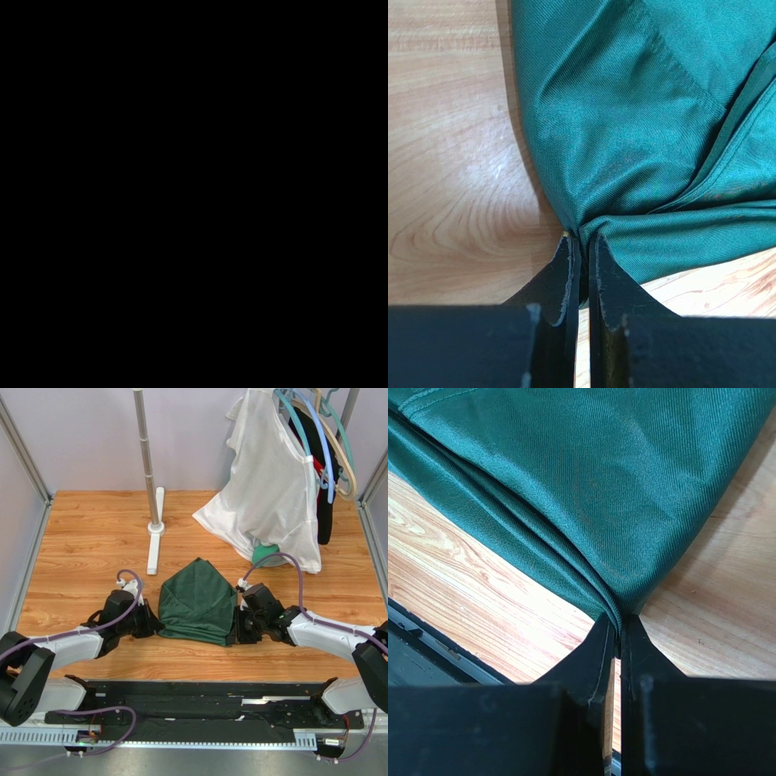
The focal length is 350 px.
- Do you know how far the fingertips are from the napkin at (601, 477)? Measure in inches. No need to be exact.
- 2 in
